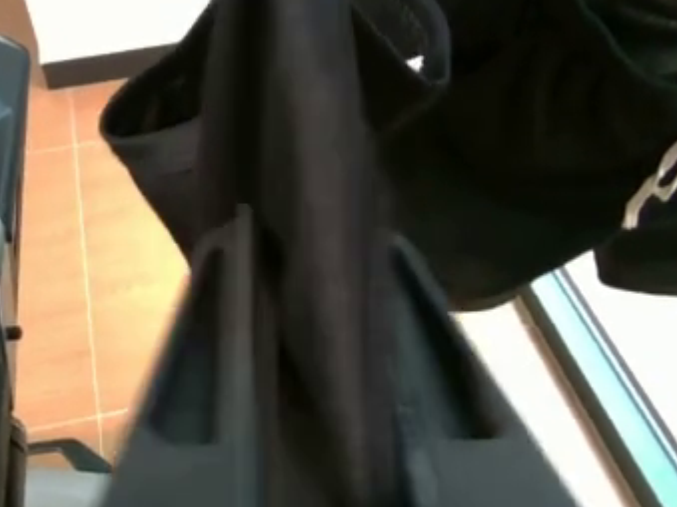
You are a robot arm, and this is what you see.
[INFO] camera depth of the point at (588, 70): 0.5 m
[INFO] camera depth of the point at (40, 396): 1.2 m
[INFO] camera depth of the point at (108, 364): 1.3 m
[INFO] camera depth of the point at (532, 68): 0.5 m
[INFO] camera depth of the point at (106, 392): 1.3 m
